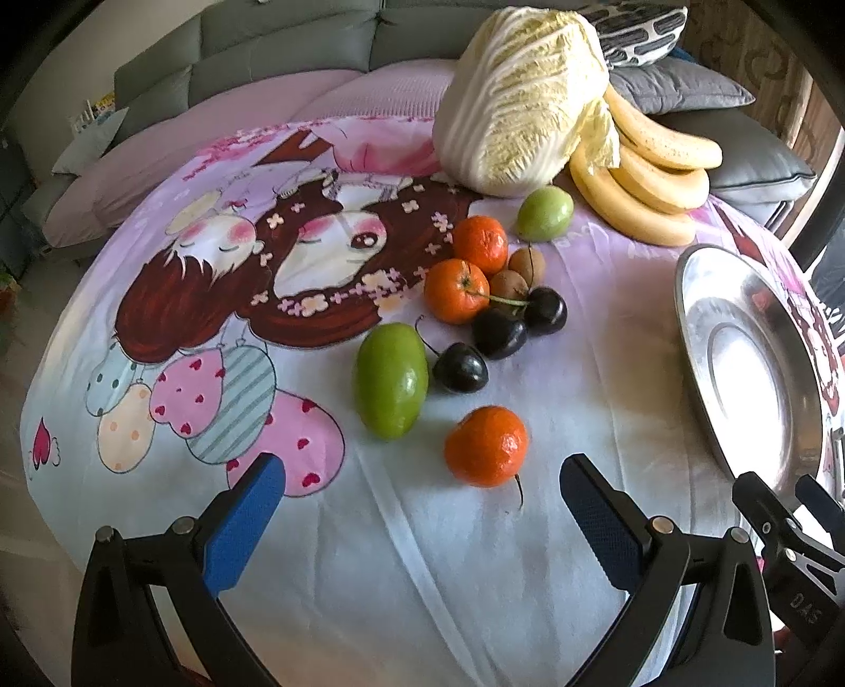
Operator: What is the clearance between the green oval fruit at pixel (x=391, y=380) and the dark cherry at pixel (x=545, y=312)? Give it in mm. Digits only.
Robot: 63
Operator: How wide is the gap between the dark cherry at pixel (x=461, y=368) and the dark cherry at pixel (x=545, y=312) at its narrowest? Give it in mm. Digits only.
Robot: 38
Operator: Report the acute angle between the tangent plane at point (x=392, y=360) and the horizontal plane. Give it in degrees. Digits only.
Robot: 6
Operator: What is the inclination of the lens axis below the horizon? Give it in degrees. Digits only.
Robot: 59
